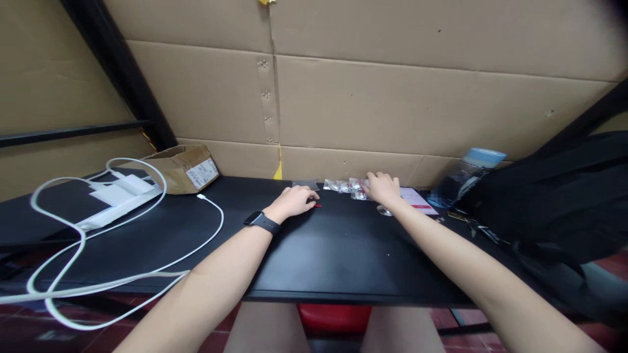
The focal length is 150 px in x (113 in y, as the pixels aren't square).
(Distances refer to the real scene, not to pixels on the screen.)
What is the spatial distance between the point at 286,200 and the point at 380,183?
258mm

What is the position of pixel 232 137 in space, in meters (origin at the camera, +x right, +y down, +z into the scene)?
(-0.266, -0.146, 0.464)

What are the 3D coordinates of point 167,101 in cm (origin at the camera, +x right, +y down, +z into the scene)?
(-40.0, -25.0, 39.9)

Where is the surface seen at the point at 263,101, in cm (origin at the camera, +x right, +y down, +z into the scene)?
(-14.7, -24.5, 39.3)

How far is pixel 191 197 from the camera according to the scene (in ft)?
1.440

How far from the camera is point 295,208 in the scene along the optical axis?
343 mm

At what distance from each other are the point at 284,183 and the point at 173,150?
0.352 meters

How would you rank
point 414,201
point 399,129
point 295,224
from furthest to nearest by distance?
point 414,201, point 399,129, point 295,224

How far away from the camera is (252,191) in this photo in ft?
1.990

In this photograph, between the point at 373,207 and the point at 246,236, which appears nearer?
the point at 246,236

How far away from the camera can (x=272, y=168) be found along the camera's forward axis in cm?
54.4

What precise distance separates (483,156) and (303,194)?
47.2 centimetres

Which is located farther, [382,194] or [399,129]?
[399,129]

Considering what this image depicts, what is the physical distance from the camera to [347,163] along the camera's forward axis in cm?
52.6

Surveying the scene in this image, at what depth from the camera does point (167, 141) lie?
0.454 metres

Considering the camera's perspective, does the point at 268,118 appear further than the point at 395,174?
No

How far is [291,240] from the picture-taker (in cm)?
34.2

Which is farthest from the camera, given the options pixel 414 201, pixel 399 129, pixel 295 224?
pixel 414 201

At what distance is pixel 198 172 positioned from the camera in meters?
0.449

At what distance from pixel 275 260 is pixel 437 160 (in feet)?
1.955

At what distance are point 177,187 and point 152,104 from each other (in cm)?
29.0

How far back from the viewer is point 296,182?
1.782 feet

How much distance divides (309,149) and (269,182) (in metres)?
0.239
